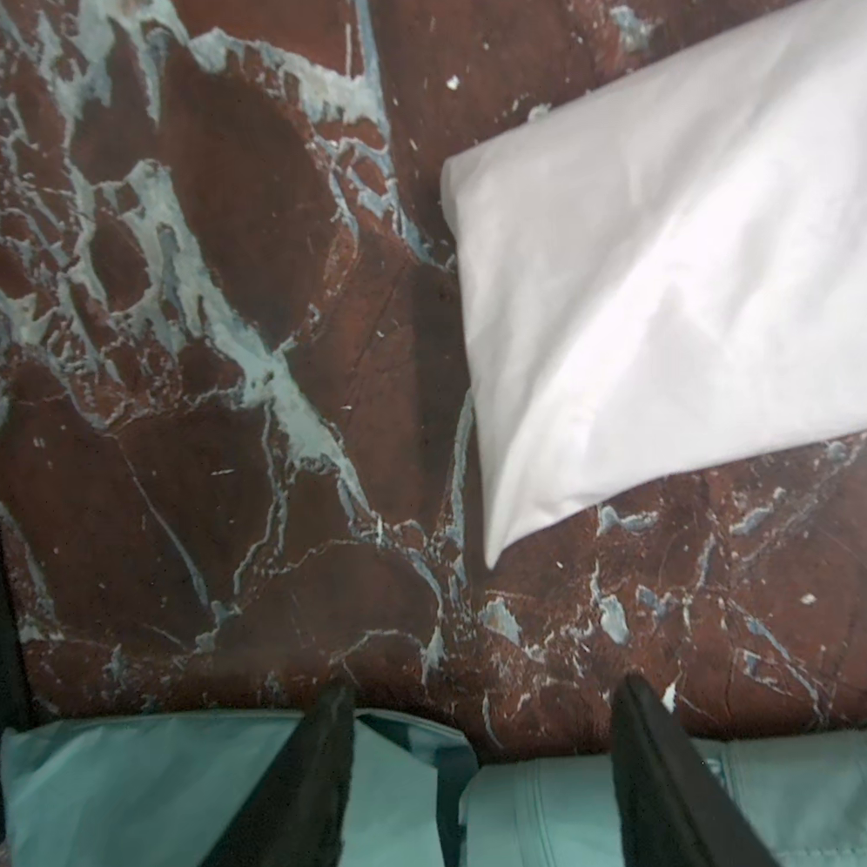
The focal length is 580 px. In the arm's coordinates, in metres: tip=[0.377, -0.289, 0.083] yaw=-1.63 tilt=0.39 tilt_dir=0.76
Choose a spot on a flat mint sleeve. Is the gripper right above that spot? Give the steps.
Flat mint sleeve: pixel (148, 799)
Where the gripper would land: (553, 520)
Gap right in the image ≈ -0.125 m
Gap up in the image ≈ -0.097 m
Image right, in the arm's axes = (cos(yaw), sin(yaw)) = (cos(-1.63), sin(-1.63)) = (-0.059, -0.998)
Image up, in the arm's axes = (-sin(yaw), cos(yaw)) = (0.998, -0.059)
Move = gap right · image right + gap up · image up = -0.125 · (-0.059, -0.998) + (-0.097) · (0.998, -0.059) = (-0.089, 0.130) m
Goal = tip + move = (0.377, -0.289) + (-0.089, 0.130) = (0.288, -0.159) m
Distance to move = √((-0.089)² + 0.130²) = 0.158 m
Lined up (within 0.02 m)? 0.158 ≥ 0.02, so no
